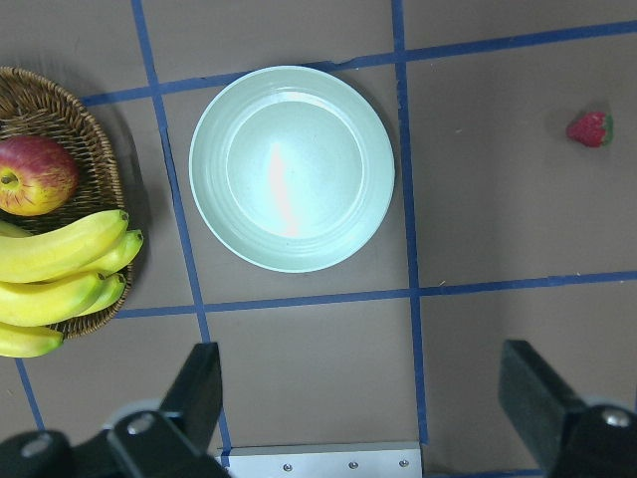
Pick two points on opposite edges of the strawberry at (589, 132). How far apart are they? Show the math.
Actual span ≈ 3.0 cm
Opposite edges: (589, 113), (589, 146)
Span in the image = 146 - 113 = 33 px
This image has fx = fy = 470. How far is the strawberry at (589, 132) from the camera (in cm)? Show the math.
Depth = focal length · actual span / span in the image = 470 · 3.0 / 33 = 42.7 cm
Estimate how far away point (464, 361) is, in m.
0.514
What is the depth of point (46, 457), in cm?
8.9
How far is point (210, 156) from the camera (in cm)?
45.6
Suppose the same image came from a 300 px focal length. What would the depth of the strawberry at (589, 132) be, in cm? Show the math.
Depth = focal length · actual span / span in the image = 300 · 3.0 / 33 = 27.3 cm
